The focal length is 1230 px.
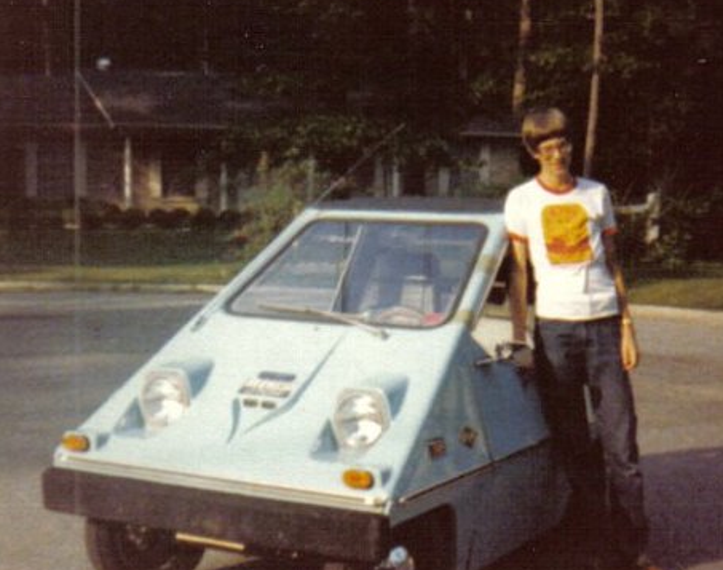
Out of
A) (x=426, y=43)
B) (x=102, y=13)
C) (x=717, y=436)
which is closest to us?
(x=717, y=436)

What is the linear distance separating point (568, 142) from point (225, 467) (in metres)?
2.07

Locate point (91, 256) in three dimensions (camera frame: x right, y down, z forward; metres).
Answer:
(-5.73, -0.61, 26.22)

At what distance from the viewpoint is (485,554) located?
490 centimetres

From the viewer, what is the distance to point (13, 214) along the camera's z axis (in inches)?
1382

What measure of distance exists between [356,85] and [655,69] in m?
5.66

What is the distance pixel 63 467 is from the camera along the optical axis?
184 inches

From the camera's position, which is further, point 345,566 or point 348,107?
point 348,107

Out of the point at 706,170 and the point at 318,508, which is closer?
the point at 318,508

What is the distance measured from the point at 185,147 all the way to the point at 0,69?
12.0m

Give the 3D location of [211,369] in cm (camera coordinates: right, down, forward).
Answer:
(-60, 34, 490)

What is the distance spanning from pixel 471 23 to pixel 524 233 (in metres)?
15.5

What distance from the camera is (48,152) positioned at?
4097 centimetres

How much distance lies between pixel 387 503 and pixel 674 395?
686cm

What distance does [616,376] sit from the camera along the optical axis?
5.25 meters

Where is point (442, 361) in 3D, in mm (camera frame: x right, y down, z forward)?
(310, 292, 4710)

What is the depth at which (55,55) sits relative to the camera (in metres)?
48.2

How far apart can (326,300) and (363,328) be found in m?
0.58

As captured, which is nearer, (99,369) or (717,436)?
(717,436)

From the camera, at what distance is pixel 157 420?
4729 mm

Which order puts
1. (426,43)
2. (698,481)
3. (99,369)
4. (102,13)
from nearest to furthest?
1. (698,481)
2. (99,369)
3. (426,43)
4. (102,13)

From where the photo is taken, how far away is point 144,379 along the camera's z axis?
4861 millimetres

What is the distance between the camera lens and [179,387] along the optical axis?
4.78m
